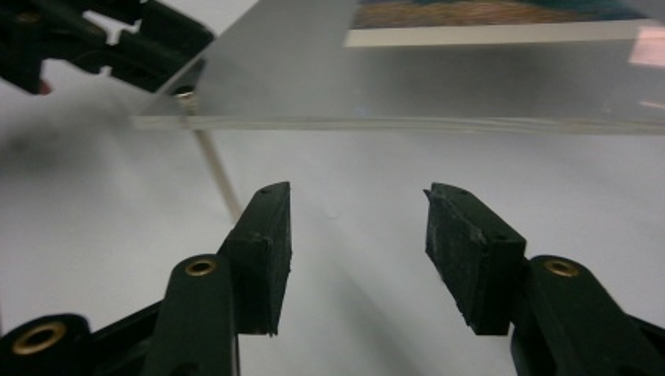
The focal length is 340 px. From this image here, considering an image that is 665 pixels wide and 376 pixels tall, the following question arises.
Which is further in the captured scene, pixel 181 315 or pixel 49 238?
pixel 49 238

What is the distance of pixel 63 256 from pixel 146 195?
0.155 ft

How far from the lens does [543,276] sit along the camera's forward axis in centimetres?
6.3

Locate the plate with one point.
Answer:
(392,77)

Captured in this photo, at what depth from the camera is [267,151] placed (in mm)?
199

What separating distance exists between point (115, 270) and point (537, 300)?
0.566 feet

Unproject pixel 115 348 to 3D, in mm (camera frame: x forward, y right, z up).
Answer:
(61, -39, -29)

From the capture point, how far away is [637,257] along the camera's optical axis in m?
0.138

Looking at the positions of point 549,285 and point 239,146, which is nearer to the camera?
point 549,285

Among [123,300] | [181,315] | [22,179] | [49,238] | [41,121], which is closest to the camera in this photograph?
[181,315]

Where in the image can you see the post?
(212,168)

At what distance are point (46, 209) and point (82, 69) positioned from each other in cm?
8.7

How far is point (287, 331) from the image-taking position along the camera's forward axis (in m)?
0.135

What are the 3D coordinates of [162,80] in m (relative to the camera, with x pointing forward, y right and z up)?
(0.168, -0.084, 0.053)

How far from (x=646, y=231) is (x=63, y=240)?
27.5 cm

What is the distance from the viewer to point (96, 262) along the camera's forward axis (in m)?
0.164

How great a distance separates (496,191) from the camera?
165 millimetres

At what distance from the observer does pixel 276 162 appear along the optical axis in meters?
0.192

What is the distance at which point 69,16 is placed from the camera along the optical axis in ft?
0.461
